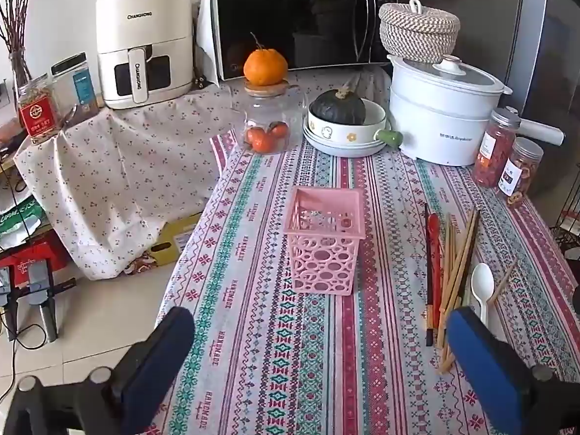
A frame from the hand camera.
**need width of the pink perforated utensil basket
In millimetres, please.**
67 millimeters.

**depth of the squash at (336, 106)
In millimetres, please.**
512 millimeters.

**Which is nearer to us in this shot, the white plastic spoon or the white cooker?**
The white plastic spoon.

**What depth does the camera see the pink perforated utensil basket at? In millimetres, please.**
355 millimeters.

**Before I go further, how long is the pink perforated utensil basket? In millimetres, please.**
118 millimeters.

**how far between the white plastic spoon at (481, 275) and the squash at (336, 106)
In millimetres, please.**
368 millimeters.

